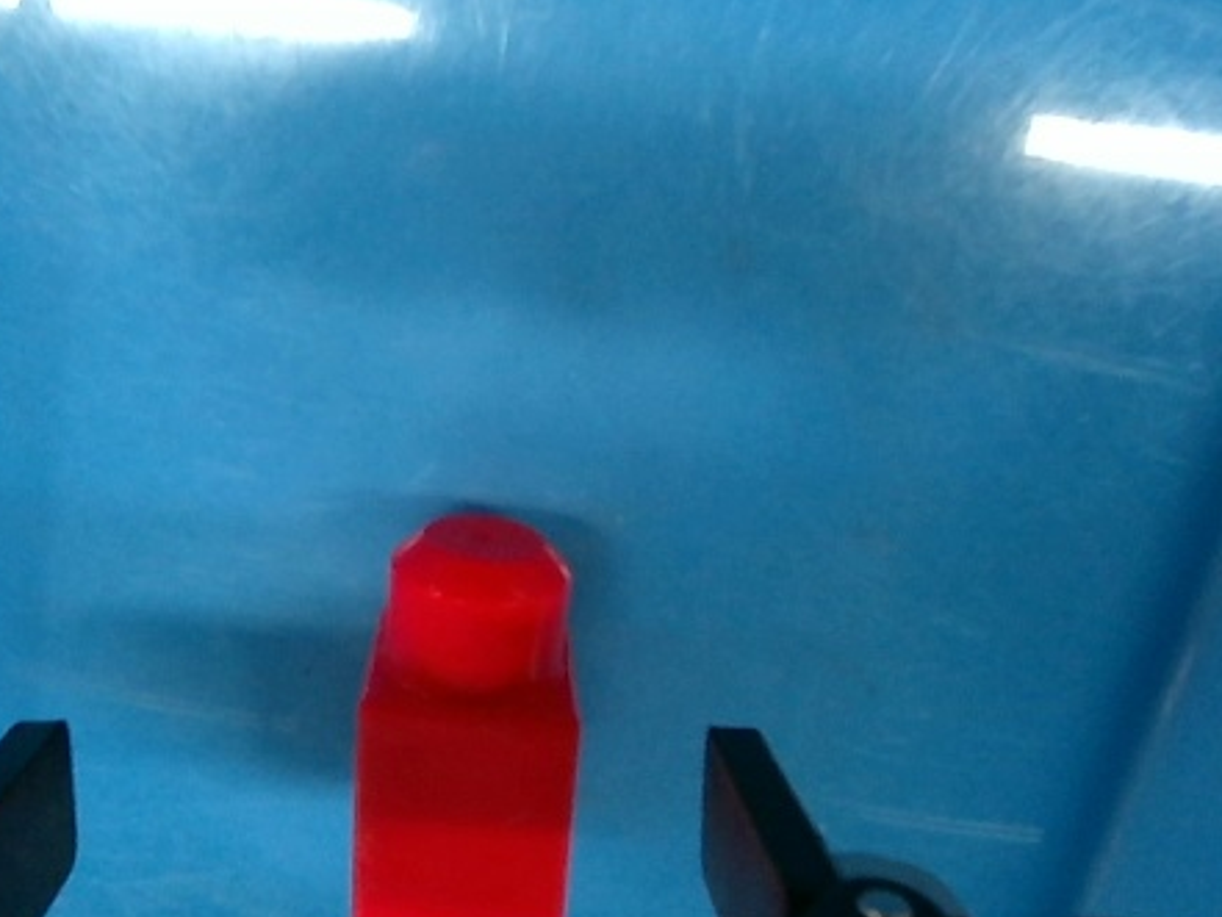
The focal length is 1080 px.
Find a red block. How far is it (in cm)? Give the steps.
Pixel: (466, 707)
Edges: (358, 724), (577, 733)
Apparent size = sqrt((577 - 358)^2 + (733 - 724)^2) = 219 px
True size: about 3.1 cm
Depth = focal length * true size / apparent size = 1080 * 3.1 / 219 = 15.3 cm
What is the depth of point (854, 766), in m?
0.183
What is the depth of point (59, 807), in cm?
14.8
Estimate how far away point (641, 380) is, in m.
0.167
